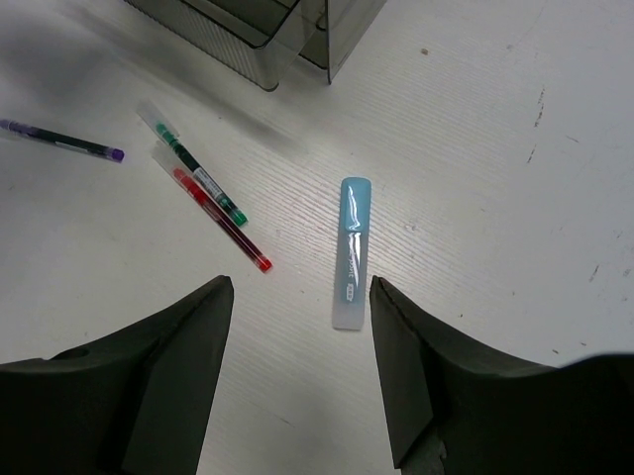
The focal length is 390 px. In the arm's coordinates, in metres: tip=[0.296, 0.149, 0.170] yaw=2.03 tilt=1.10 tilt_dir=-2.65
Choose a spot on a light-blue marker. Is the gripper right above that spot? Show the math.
Light-blue marker: at (354, 252)
Going straight down, the gripper lands at: (319, 307)
Offset right in the picture ≈ 0.028 m
Offset up in the picture ≈ 0.042 m
Picture right, in the arm's axes = (cos(yaw), sin(yaw)) = (cos(2.03), sin(2.03)) = (-0.443, 0.896)
Picture up, in the arm's axes = (-sin(yaw), cos(yaw)) = (-0.896, -0.443)
Move = offset right × picture right + offset up × picture up = 0.028 × (-0.443, 0.896) + 0.042 × (-0.896, -0.443) = (-0.050, 0.006) m
New position = tip + move = (0.296, 0.149) + (-0.050, 0.006) = (0.246, 0.155) m
Distance to move = √((-0.050)² + 0.006²) = 0.050 m
Lined up (within 0.02 m)? 0.050 ≥ 0.02, so no
